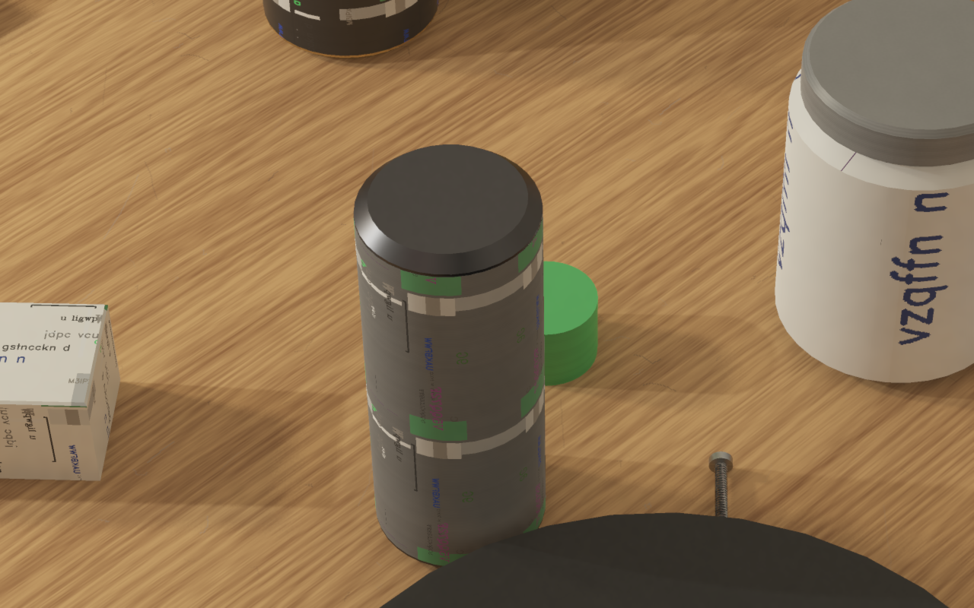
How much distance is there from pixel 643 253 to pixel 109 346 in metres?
0.19

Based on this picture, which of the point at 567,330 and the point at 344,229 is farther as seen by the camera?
the point at 344,229

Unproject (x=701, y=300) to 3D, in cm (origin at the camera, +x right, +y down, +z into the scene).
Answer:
(7.2, -0.1, 93.4)

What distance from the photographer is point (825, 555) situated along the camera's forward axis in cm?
83.0

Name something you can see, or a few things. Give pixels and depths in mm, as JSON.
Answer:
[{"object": "bolt", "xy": [720, 470], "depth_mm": 873}]

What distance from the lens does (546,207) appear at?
3.175 feet

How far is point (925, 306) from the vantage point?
87.3 centimetres

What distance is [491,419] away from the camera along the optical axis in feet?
2.64

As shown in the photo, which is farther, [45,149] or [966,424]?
[45,149]

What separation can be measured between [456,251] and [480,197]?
2.2cm

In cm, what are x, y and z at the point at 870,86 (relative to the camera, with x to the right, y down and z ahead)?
(11.6, -6.6, 84.1)

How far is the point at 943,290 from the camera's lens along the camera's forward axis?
86.9 cm

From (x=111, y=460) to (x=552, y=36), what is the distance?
0.25 m

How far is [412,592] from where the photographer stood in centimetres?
82.3

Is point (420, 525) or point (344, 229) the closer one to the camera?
point (420, 525)

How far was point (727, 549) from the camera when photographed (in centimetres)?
83.5

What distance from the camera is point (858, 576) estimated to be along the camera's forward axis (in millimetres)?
825

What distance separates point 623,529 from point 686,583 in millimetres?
25
